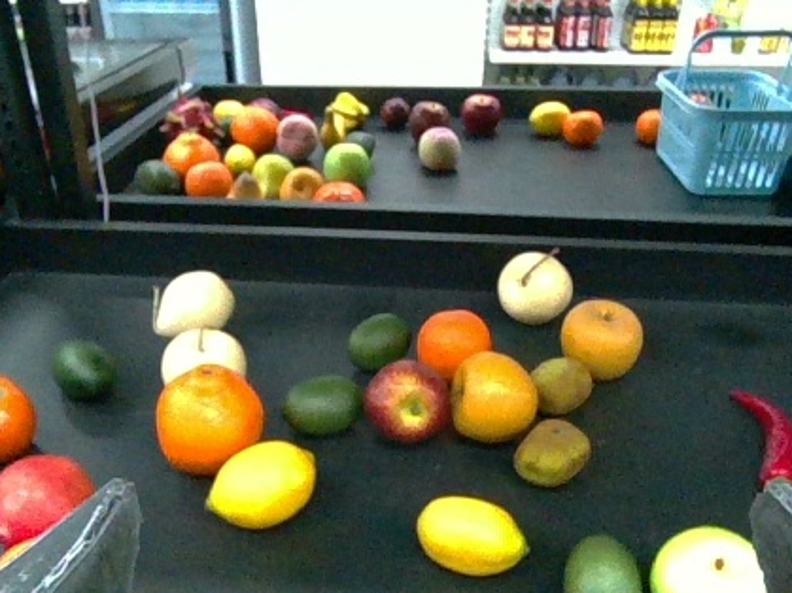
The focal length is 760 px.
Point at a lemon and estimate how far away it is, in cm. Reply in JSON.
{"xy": [261, 488], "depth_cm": 61.1}
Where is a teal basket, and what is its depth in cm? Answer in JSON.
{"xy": [728, 138], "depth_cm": 127.3}
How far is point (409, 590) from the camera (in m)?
0.577
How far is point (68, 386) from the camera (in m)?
0.773
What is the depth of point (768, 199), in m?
1.315
